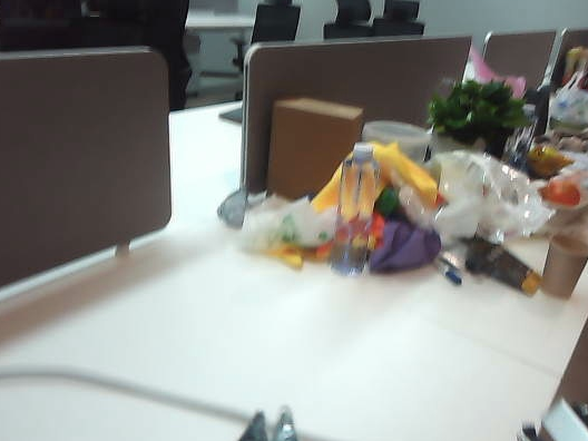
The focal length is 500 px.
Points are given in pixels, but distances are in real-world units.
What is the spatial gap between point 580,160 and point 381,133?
3.157ft

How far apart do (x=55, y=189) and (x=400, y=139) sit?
0.655m

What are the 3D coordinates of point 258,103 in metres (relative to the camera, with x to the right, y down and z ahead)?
(-0.069, -0.233, 1.016)

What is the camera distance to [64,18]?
296.5 centimetres

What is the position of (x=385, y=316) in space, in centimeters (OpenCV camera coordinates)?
(14.5, 15.3, 78.9)

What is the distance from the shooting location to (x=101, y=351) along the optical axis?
67.4 centimetres

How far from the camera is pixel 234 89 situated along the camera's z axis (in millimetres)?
5136

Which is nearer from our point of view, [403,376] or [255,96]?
[403,376]

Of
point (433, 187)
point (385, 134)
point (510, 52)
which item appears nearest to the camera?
point (433, 187)

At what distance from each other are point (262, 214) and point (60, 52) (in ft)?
1.307

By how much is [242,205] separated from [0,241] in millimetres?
413

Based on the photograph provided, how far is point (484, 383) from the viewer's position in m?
0.666

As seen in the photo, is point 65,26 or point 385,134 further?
point 65,26

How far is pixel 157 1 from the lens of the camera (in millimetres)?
3068

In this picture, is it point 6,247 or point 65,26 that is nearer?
point 6,247

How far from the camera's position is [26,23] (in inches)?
116.42

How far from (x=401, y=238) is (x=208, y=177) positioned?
1.824ft

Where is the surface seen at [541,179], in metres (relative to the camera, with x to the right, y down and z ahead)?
(0.683, -0.112, 1.367)

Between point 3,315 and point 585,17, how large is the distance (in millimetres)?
4817

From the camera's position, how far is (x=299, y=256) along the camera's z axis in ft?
3.004

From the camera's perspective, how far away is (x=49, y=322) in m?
0.719

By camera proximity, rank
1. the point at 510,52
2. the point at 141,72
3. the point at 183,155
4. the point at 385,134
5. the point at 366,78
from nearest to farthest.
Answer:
the point at 141,72 < the point at 385,134 < the point at 366,78 < the point at 183,155 < the point at 510,52

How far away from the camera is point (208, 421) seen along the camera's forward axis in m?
0.579
